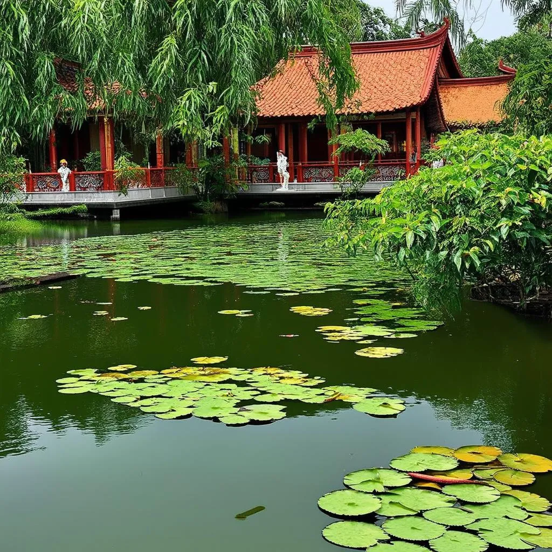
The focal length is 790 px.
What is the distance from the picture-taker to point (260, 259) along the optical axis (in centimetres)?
944

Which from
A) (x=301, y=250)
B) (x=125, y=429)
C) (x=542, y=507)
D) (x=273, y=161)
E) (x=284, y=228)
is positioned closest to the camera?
(x=542, y=507)

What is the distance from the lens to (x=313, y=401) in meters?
3.88

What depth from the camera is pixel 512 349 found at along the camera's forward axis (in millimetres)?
5012

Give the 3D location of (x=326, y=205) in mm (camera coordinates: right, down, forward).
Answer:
(499, -702, 7848)

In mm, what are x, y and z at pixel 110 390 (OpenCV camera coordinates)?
(-855, 590, 4102)

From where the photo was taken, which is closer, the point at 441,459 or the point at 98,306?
the point at 441,459

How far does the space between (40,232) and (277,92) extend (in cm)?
990

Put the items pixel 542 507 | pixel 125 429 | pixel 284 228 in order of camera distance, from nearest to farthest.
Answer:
pixel 542 507, pixel 125 429, pixel 284 228

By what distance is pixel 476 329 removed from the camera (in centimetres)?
554

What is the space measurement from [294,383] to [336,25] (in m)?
7.94

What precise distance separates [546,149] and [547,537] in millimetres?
3134

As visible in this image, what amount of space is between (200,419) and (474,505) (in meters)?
1.44

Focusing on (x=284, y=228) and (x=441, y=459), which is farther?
(x=284, y=228)

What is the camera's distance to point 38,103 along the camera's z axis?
24.5 feet

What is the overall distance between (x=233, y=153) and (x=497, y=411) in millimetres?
17839

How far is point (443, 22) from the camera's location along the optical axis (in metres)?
23.1

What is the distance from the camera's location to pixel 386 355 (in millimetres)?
4754

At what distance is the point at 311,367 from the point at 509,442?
1397mm

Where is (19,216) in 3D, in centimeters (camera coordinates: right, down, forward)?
(-461, -107, 1424)

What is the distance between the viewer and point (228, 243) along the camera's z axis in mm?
11500

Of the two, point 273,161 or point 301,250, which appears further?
point 273,161

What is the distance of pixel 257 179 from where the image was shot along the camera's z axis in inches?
818
